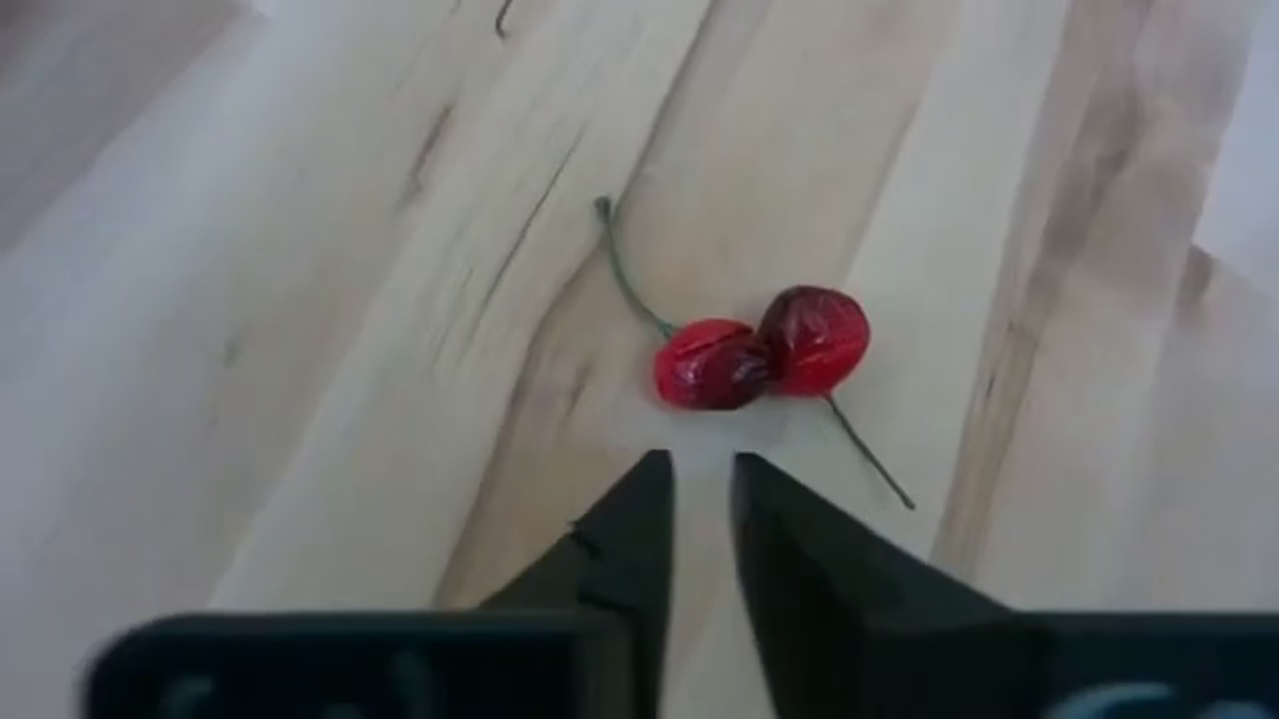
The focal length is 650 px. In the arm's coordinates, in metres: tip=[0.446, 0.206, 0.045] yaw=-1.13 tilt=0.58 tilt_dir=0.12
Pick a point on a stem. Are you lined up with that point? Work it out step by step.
Stem: at (828, 398)
Where the gripper would land: (667, 482)
Offset right in the picture ≈ 0.035 m
Offset up in the picture ≈ 0.019 m
Picture right, in the arm's axes = (cos(yaw), sin(yaw)) = (cos(-1.13), sin(-1.13)) = (0.427, -0.904)
Picture up, in the arm's axes = (-sin(yaw), cos(yaw)) = (0.904, 0.427)
Move = offset right · picture right + offset up · picture up = 0.035 · (0.427, -0.904) + 0.019 · (0.904, 0.427) = (0.032, -0.024) m
Goal = tip + move = (0.446, 0.206) + (0.032, -0.024) = (0.478, 0.182) m
Length of the move = √(0.032² + (-0.024)²) = 0.040 m
Lined up (within 0.02 m)? 0.040 ≥ 0.02, so no
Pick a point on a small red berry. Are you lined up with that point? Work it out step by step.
Small red berry: at (712, 358)
Where the gripper would land: (667, 482)
Offset right in the picture ≈ 0.004 m
Offset up in the picture ≈ 0.022 m
Picture right, in the arm's axes = (cos(yaw), sin(yaw)) = (cos(-1.13), sin(-1.13)) = (0.427, -0.904)
Picture up, in the arm's axes = (-sin(yaw), cos(yaw)) = (0.904, 0.427)
Move = offset right · picture right + offset up · picture up = 0.004 · (0.427, -0.904) + 0.022 · (0.904, 0.427) = (0.022, 0.006) m
Goal = tip + move = (0.446, 0.206) + (0.022, 0.006) = (0.468, 0.212) m
Length of the move = √(0.022² + 0.006²) = 0.023 m
Lined up (within 0.02 m)? 0.023 ≥ 0.02, so no
